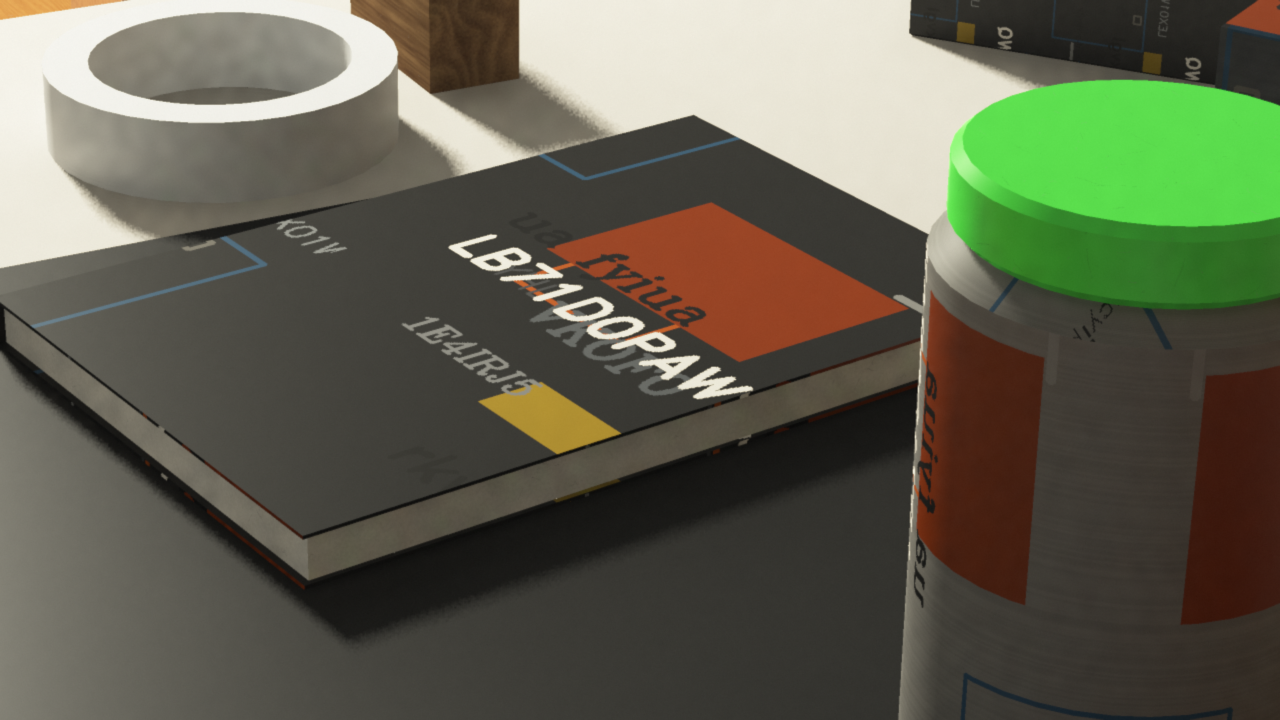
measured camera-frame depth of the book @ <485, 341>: 31.2in
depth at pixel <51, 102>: 36.3in
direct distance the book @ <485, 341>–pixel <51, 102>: 7.7in
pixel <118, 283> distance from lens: 32.3in
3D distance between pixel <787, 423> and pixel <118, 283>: 6.9in
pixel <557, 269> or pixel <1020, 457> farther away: Pixel <557, 269>
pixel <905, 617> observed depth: 23.8in
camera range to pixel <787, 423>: 30.9in
